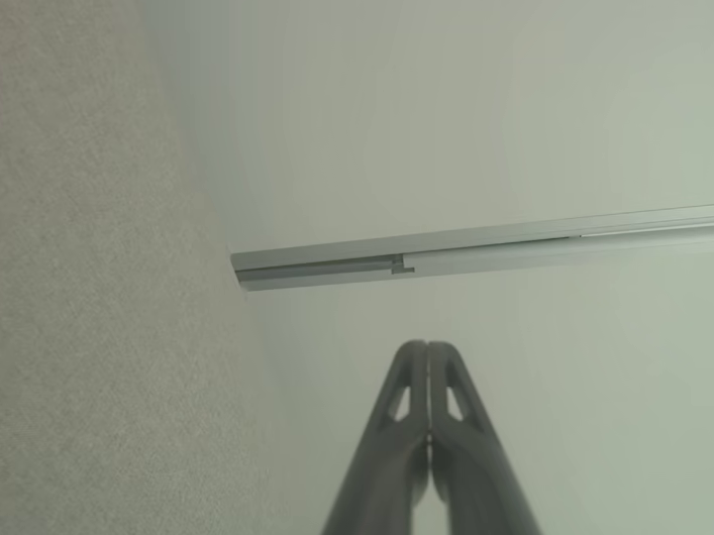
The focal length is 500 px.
measured depth of point (566, 325): 758 mm
nearer of point (136, 428) and point (194, 46): point (136, 428)
real distance point (566, 325) to point (609, 417): 235 mm
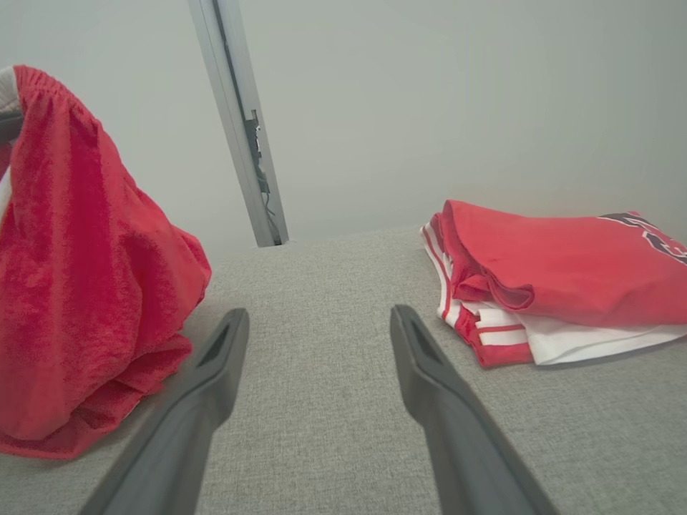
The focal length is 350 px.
measured depth of point (71, 291): 172 mm
nearer of point (183, 426) and point (248, 375): point (183, 426)
real distance point (540, 225) to point (515, 158): 462 mm
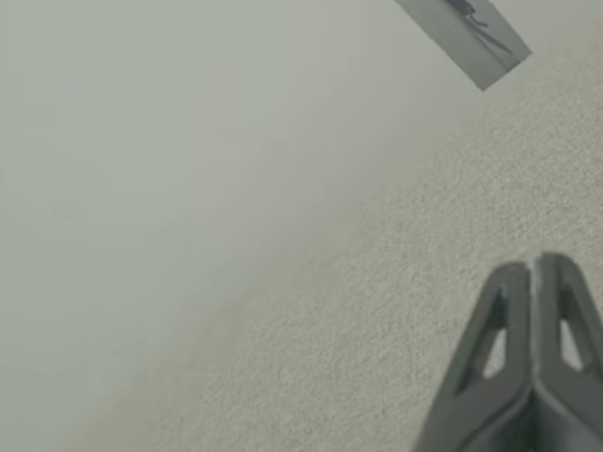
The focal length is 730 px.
measured depth of point (167, 390): 563 mm
nearer of point (3, 443) and point (470, 423): point (470, 423)
real distance point (411, 305) to point (470, 423): 268 mm
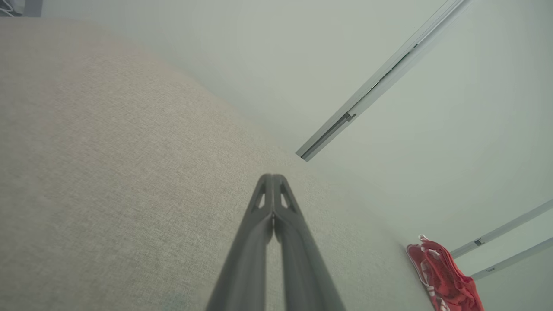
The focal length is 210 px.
measured depth of point (65, 214): 141 mm
nearer of point (186, 112) and point (303, 77): point (186, 112)
real distance point (186, 112) to point (511, 220): 1510 mm
